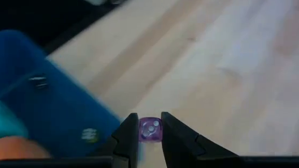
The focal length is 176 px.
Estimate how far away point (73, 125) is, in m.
0.20
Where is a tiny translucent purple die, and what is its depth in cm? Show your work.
Position in the image: (149, 130)
Edge pixels: (150, 117), (150, 142)
Apparent size = 142 - 117 = 25 px
True size: about 1.4 cm
Depth = focal length * true size / apparent size = 176 * 1.4 / 25 = 9.9 cm
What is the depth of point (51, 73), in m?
0.19
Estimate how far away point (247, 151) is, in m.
0.21
